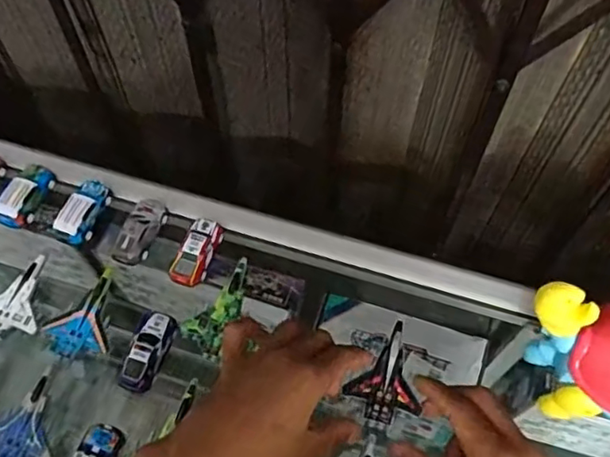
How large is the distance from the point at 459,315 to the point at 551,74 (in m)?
0.284

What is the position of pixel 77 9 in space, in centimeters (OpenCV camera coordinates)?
(-26.3, -25.4, 67.0)

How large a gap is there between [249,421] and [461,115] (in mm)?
460

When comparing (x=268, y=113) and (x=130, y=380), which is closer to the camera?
(x=130, y=380)

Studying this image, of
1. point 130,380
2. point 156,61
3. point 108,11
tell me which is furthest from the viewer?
point 156,61

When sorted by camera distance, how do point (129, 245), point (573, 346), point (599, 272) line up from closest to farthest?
point (573, 346) → point (129, 245) → point (599, 272)

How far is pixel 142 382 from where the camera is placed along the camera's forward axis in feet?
1.463

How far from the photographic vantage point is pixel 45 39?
0.805 m

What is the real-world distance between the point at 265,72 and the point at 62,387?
0.455 meters

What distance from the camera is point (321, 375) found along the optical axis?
1.241 ft

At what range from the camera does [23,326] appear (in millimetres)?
465

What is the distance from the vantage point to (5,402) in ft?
1.424

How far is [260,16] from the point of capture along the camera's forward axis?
0.673 m

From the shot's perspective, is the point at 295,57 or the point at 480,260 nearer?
the point at 295,57

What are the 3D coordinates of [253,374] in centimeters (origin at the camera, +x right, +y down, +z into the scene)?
(-3.3, 9.4, 37.5)

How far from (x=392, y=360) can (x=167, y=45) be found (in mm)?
534

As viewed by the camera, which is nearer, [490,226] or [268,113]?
[268,113]

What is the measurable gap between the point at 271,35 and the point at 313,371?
0.467m

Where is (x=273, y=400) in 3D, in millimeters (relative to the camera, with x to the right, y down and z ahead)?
(-19, 105, 356)

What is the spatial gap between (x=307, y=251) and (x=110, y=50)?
1.300 feet

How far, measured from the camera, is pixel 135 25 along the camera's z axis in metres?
0.729

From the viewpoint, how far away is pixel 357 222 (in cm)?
95.5

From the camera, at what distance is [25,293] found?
484mm
